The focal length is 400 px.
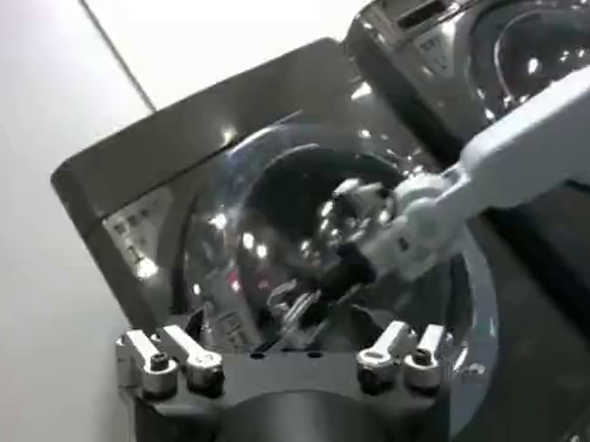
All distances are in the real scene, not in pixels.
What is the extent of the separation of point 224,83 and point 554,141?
1.827ft

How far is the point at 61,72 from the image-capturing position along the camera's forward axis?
1468 mm

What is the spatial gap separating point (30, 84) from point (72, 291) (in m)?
0.831

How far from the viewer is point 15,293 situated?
1.166m

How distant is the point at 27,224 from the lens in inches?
49.05

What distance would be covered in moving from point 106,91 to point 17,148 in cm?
38.7

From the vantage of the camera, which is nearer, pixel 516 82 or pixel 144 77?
pixel 516 82

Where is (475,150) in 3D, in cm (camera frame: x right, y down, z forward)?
(20.2, -7.9, 46.7)

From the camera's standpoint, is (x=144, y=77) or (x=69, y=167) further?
(x=144, y=77)

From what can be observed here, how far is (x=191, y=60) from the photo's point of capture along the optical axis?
1621mm

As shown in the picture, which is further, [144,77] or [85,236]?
[144,77]

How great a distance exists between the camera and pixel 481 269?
64.7 centimetres

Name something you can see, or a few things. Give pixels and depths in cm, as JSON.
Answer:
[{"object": "door", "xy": [274, 204], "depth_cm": 66.9}]

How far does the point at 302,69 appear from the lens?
818 mm

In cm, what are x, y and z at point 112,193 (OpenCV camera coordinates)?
(-30.7, -4.5, 63.9)

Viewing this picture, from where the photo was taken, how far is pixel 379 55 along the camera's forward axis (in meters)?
0.909

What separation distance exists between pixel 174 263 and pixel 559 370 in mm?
682

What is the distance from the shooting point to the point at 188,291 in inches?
24.03
